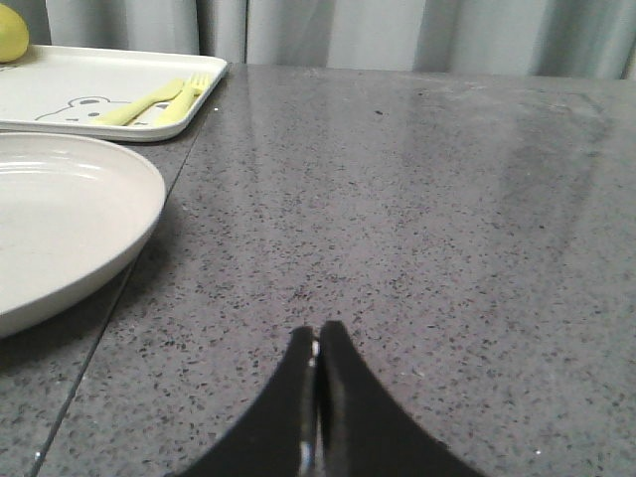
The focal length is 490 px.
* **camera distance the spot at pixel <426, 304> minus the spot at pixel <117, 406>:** 6.0 centimeters
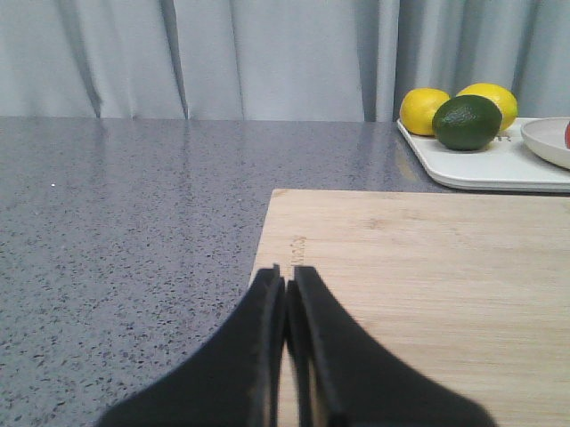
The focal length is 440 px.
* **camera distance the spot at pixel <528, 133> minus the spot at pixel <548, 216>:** 20.2 centimeters
